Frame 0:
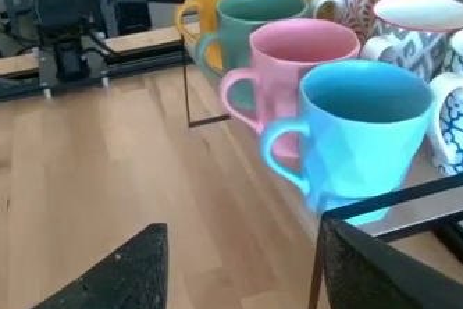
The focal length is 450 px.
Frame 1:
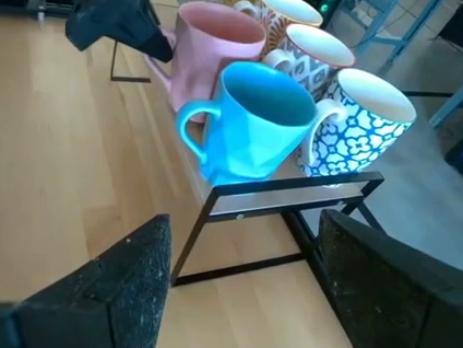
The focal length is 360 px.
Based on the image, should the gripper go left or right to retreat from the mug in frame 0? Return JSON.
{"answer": "left"}
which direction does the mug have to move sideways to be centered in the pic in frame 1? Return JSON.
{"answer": "left"}
